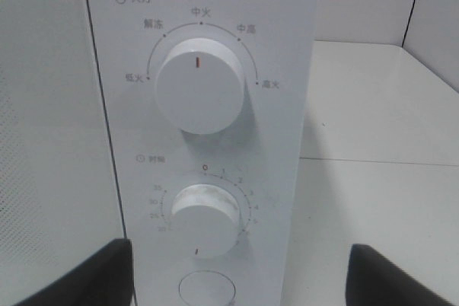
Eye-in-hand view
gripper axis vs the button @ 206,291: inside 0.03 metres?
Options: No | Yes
No
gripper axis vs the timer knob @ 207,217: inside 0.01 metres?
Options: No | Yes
No
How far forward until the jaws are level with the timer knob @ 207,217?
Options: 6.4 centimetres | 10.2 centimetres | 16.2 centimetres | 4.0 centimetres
6.4 centimetres
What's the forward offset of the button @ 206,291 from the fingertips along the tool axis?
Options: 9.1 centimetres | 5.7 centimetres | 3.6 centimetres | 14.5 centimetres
9.1 centimetres
